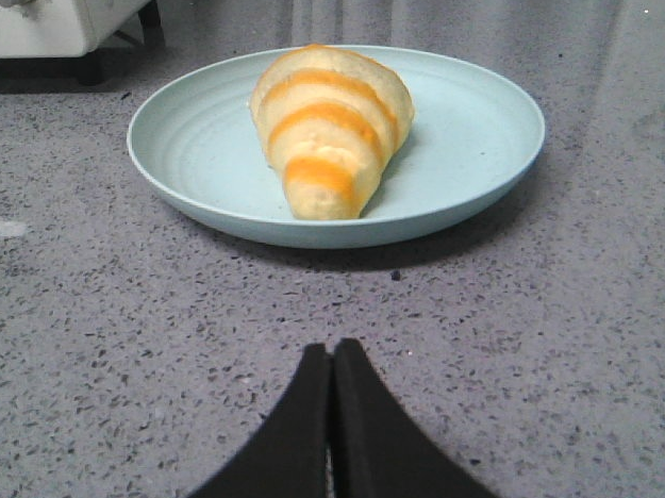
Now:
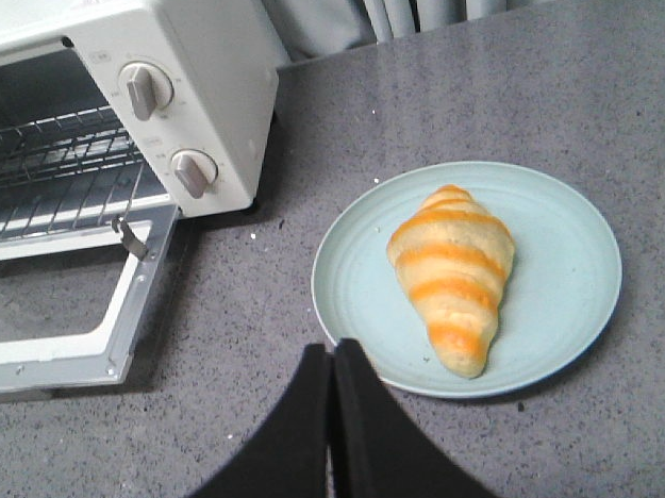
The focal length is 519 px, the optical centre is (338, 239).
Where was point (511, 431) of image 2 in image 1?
[377, 300]
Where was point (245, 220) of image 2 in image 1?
[78, 89]
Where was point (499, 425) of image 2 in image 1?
[362, 293]
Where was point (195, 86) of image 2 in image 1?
out of view
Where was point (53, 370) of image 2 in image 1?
out of view
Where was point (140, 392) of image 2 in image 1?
out of view
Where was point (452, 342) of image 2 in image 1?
[314, 175]
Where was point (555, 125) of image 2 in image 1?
[473, 55]
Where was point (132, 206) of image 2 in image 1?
out of view
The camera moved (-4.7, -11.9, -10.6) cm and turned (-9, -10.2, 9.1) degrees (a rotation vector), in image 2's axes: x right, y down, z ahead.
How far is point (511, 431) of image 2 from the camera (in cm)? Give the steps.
Match in image 1: (377, 300)
Lens distortion: small
With the camera's turn undone = (377, 300) rotated by (9, 10.2, -9.1) degrees = (475, 204)
Parallax in y = 204 - 431 = -227 px
Pixels from centre = 204 - 239 = -35 px
Depth = (focal length * move down - pixels from centre * move ahead) / parallax = (519 * (-11.9) - (-35) * (-10.6)) / (-227) = (-6176.1 - 371) / (-227) = -6547.1 / (-227) = 28.8 cm
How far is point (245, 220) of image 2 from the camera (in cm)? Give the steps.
Match in image 1: (78, 89)
Lens distortion: small
With the camera's turn undone = (78, 89) rotated by (9, 10.2, -9.1) degrees = (149, 47)
Parallax in y = 47 - 220 = -173 px
Pixels from centre = 47 - 239 = -192 px
Depth = (focal length * move down - pixels from centre * move ahead) / parallax = (519 * (-11.9) - (-192) * (-10.6)) / (-173) = (-6176.1 - 2035.2) / (-173) = -8211.3 / (-173) = 47.5 cm
